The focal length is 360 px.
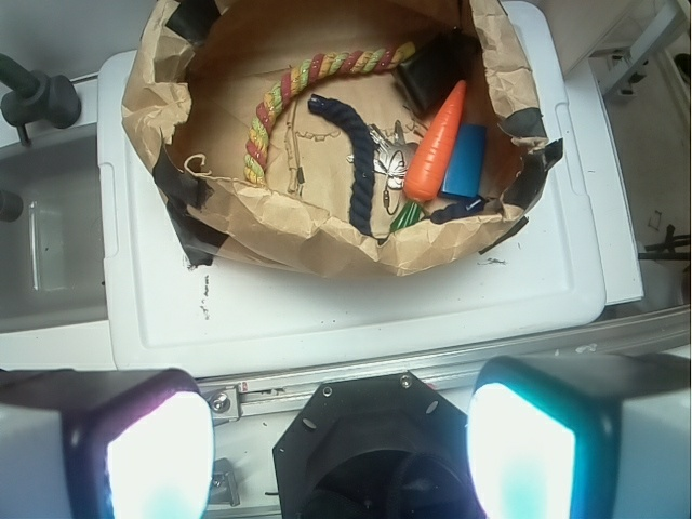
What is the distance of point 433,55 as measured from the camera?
0.900 ft

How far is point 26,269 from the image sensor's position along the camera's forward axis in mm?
318

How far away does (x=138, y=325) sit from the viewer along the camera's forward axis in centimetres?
30.5

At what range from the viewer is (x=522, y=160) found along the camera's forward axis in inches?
7.86

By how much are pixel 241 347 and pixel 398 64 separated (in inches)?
10.82

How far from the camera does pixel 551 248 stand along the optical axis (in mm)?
291

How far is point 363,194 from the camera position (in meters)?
0.289

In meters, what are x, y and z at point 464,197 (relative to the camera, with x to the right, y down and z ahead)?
(0.110, -0.055, 0.287)

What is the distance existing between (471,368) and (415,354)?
4.7 cm

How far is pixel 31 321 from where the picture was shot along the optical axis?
12.35 inches

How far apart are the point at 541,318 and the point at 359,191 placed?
0.598 ft

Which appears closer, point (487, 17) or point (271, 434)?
point (487, 17)

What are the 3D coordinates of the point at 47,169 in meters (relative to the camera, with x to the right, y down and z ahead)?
(-0.273, -0.092, 0.324)

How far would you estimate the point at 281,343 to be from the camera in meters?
0.297

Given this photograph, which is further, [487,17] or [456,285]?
[456,285]

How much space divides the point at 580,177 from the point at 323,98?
0.230 metres
